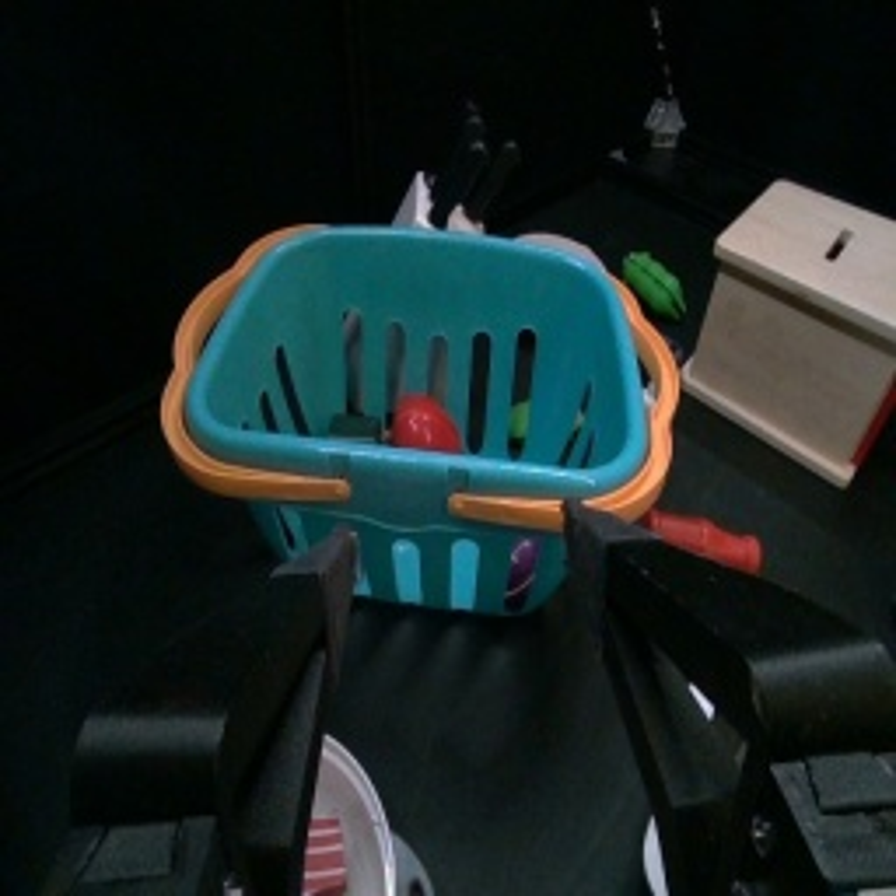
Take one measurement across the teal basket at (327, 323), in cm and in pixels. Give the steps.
Physical size ~ 22.7 cm
Edges: (186, 397), (647, 439)
Size in pixels = sqrt((647 - 186)**2 + (439 - 397)**2) = 463 px
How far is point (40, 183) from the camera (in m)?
0.360
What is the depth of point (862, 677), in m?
0.073
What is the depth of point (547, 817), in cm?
28.5
